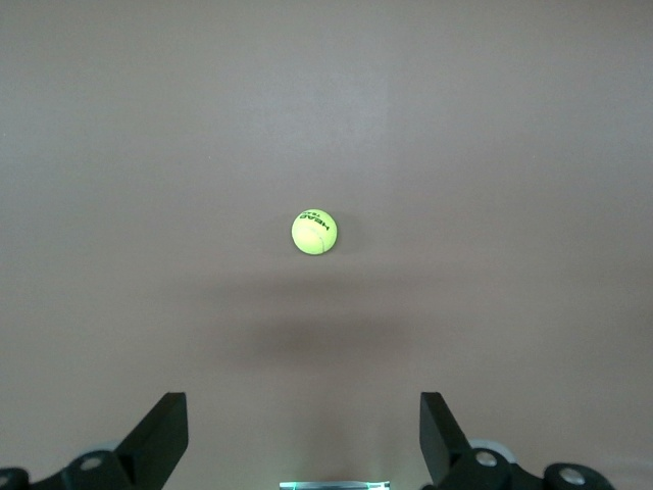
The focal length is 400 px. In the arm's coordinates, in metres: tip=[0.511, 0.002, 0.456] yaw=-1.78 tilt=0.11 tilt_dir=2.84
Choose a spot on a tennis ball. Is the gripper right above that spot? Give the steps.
Tennis ball: pixel (313, 230)
Going straight down, the gripper lands at: (325, 235)
Error right in the image ≈ -0.016 m
Error up in the image ≈ 0.009 m
Image right, in the arm's axes = (cos(yaw), sin(yaw)) = (cos(-1.78), sin(-1.78)) = (-0.208, -0.978)
Image up, in the arm's axes = (-sin(yaw), cos(yaw)) = (0.978, -0.208)
Move = error right × image right + error up × image up = -0.016 × (-0.208, -0.978) + 0.009 × (0.978, -0.208) = (0.012, 0.014) m
New position = tip + move = (0.511, 0.002) + (0.012, 0.014) = (0.523, 0.016) m
Distance to move = √(0.012² + 0.014²) = 0.018 m
Lined up (within 0.02 m)? 0.018 < 0.02, so yes
